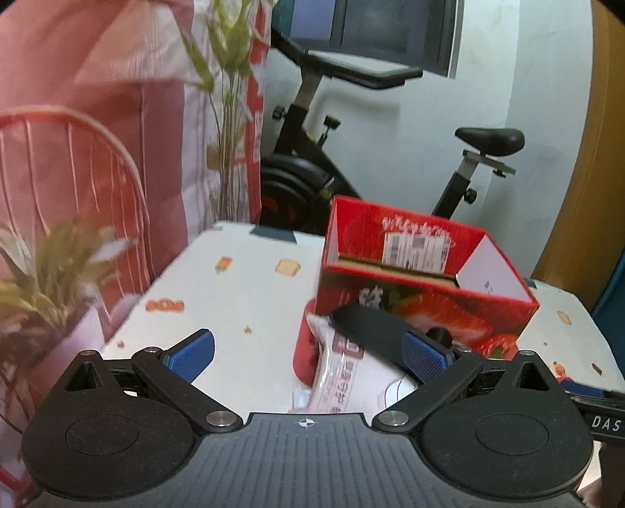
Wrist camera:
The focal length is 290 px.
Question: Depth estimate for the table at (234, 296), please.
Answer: Close to 0.448 m.

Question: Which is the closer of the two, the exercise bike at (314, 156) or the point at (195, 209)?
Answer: I'd say the point at (195, 209).

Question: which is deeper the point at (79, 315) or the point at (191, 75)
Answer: The point at (191, 75).

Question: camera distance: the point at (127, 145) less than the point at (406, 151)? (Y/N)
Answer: Y.

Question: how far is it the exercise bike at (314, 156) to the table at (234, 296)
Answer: Roughly 0.638 m in a straight line.

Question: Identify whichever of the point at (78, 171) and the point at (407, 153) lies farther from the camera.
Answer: The point at (407, 153), it's more distant.

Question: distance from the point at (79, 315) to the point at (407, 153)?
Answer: Roughly 1.204 m.

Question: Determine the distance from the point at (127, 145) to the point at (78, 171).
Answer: Estimated: 0.090 m.

